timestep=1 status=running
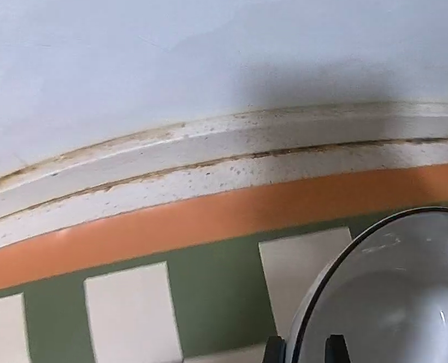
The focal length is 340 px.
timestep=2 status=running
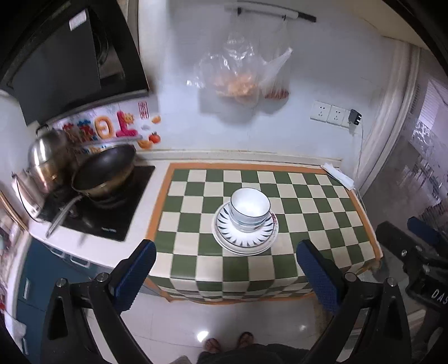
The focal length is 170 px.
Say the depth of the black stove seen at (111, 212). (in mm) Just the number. 559
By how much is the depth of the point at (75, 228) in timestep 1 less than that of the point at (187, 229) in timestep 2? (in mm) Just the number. 263
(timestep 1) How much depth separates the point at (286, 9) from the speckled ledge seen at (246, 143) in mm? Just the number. 103
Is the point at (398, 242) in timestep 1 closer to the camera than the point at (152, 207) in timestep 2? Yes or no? Yes.
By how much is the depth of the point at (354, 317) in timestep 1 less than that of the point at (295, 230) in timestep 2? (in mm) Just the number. 413
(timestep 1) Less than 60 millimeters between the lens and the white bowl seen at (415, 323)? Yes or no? No.
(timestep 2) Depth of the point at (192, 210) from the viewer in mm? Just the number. 598
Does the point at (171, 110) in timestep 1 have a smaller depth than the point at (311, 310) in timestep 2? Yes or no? Yes.
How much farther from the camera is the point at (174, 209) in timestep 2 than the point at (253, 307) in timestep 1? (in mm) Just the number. 360
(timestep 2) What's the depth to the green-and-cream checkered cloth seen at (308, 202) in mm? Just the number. 641
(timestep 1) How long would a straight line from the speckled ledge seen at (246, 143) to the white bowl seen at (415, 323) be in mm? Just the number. 189
